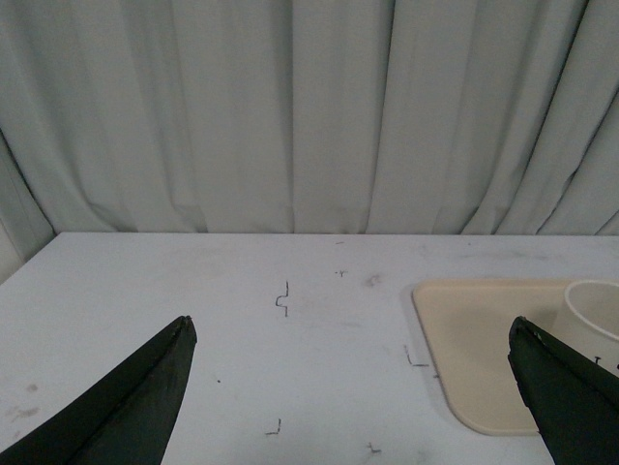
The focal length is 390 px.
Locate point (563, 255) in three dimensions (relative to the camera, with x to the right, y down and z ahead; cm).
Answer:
(39.1, 2.6, 58.8)

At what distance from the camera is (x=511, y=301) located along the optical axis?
1.605 feet

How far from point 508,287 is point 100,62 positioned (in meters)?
0.587

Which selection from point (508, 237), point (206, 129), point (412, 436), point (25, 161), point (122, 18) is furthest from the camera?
point (508, 237)

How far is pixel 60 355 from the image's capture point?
41.5 centimetres

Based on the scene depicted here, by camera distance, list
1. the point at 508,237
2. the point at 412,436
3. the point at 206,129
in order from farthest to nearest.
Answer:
the point at 508,237, the point at 206,129, the point at 412,436

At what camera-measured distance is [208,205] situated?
586 mm

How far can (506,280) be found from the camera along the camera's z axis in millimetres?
517

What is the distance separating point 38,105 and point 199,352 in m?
0.377

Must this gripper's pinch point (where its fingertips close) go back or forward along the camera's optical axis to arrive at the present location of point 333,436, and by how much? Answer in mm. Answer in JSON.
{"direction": "forward", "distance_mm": 234}

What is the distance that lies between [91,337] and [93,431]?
43.9 centimetres

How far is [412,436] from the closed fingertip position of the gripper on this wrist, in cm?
29.0

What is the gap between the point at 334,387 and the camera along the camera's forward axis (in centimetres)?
37.9

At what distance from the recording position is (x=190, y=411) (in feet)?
1.168

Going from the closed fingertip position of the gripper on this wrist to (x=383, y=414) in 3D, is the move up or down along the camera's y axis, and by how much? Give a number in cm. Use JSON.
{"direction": "down", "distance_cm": 14.0}

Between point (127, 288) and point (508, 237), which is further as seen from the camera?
point (508, 237)

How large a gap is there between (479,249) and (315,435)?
0.403m

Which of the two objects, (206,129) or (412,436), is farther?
(206,129)

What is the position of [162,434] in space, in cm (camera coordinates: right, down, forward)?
(-3.2, 4.3, 8.4)

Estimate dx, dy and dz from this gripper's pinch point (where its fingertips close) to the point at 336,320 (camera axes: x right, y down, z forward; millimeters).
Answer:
(23, 77, 361)

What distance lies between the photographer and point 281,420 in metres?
0.348

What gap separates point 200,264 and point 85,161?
21.8 cm

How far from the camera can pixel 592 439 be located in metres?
0.074

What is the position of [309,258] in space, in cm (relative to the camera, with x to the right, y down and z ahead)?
(0.1, 3.0, 58.0)

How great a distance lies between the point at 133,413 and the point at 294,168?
489mm

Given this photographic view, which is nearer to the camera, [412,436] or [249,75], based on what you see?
[412,436]

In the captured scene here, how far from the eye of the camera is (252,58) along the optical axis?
1.508 feet
